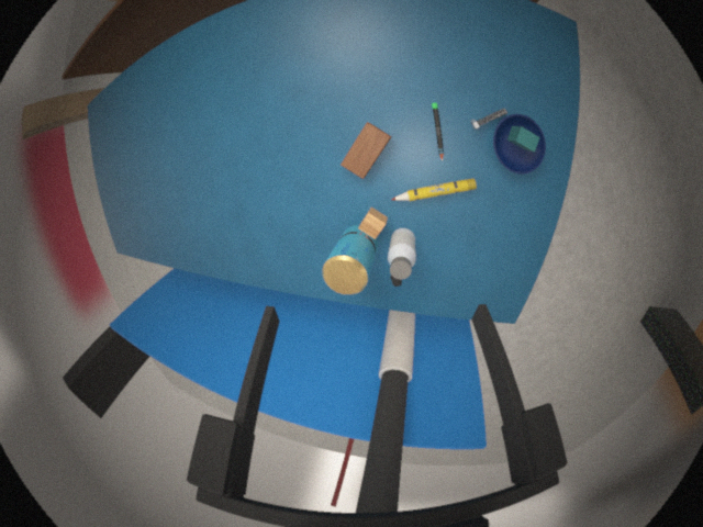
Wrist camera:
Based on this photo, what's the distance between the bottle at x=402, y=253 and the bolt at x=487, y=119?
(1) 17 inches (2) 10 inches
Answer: 2
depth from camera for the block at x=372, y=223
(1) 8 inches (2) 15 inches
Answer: 2
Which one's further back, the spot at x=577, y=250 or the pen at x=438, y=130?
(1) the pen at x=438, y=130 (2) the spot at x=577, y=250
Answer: 2
